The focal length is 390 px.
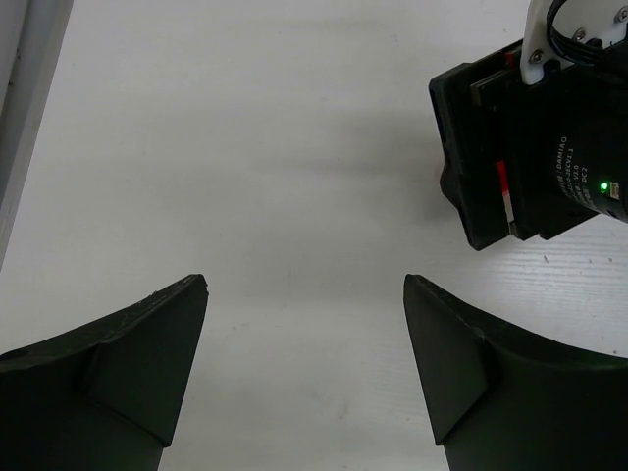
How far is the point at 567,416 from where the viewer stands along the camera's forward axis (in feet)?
0.180

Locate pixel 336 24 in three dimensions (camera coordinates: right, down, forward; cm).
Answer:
(1.7, -18.8, 33.1)

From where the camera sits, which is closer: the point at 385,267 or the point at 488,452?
the point at 488,452

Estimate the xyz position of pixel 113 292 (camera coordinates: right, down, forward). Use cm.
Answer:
(-15.6, 4.0, 29.2)

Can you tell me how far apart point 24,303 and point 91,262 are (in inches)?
2.39

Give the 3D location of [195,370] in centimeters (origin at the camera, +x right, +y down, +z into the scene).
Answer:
(-8.7, 9.2, 27.3)

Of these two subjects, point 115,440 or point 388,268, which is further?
point 388,268

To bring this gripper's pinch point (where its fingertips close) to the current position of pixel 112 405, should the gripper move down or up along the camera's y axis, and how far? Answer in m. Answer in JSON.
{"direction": "down", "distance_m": 0.020}

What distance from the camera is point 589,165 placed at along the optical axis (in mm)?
148

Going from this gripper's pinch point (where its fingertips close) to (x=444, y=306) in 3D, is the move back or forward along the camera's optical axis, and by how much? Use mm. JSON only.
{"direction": "back", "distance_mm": 44}

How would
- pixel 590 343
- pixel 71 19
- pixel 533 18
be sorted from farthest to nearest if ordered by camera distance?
pixel 71 19 > pixel 590 343 > pixel 533 18

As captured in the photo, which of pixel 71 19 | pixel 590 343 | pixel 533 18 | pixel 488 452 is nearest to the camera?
pixel 488 452

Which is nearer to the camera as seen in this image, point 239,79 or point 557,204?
point 557,204

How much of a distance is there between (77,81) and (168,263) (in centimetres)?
19.4

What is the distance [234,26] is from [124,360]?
0.335 m

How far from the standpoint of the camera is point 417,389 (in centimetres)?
25.8

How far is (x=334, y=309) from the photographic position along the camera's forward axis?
0.275 m

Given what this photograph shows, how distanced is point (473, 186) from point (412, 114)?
0.128m

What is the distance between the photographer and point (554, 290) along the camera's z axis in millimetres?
264

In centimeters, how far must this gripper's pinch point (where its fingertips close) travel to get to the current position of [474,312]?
6.8

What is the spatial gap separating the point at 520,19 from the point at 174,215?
0.327 m

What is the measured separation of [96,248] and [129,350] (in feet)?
0.813

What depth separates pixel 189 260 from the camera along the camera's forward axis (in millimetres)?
292

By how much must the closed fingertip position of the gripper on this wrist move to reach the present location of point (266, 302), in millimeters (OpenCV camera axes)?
(-31, 29, 130)

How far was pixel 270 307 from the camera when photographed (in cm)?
27.9

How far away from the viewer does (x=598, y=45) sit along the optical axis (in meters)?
0.160

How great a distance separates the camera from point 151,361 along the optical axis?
10.2cm
